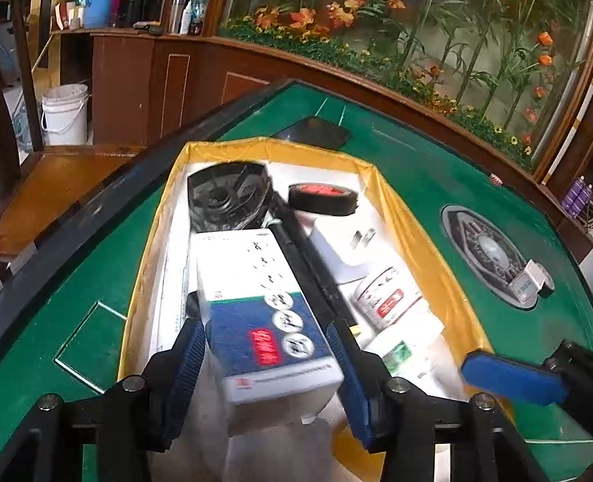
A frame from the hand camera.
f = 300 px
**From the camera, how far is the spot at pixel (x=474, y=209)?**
441 mm

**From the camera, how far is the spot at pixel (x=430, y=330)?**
172 mm

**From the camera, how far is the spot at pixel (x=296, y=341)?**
104 mm

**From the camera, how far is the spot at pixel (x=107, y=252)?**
171 mm

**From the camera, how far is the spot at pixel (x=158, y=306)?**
143 mm

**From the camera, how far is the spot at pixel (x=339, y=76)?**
1145 mm

